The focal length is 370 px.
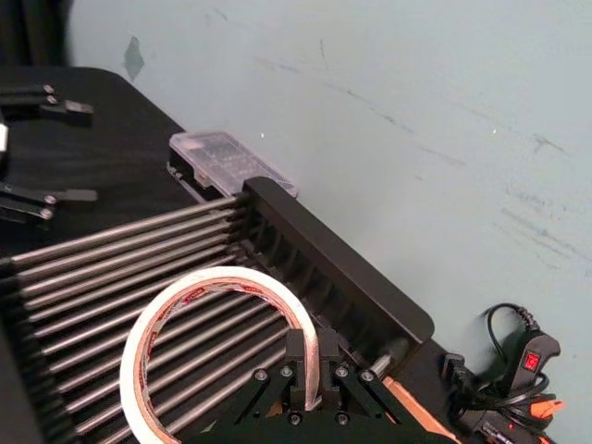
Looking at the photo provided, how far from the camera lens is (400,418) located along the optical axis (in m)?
0.134

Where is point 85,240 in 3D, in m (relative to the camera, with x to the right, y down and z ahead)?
(-0.153, 0.009, 0.260)

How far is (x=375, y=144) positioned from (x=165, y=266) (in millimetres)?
237

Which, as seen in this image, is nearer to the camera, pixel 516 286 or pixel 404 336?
pixel 404 336

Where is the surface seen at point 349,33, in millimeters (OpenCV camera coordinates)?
(49, -188, 352)

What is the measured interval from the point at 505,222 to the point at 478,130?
3.11 inches

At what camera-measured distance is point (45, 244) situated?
1.125 ft

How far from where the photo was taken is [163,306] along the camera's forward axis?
0.597 ft

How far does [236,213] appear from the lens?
1.183 feet

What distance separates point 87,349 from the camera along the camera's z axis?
262 millimetres

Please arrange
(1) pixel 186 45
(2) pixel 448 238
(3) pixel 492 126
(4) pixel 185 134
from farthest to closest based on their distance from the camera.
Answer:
(1) pixel 186 45
(4) pixel 185 134
(2) pixel 448 238
(3) pixel 492 126

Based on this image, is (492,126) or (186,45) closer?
(492,126)

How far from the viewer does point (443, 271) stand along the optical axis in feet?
1.160

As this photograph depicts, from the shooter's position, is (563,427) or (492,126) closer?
(492,126)

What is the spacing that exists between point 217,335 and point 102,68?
64.4cm

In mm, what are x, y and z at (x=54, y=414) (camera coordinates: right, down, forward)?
(-141, 108, 208)

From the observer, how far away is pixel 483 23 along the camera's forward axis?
0.272 m

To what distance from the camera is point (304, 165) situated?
44.3 cm

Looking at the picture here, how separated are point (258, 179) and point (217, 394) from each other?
0.654 ft

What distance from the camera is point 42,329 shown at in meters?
0.264

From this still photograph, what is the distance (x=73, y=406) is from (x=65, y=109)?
0.208 meters

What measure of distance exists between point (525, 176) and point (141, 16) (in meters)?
0.622

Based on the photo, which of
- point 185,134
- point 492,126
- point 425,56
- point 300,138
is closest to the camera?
point 492,126
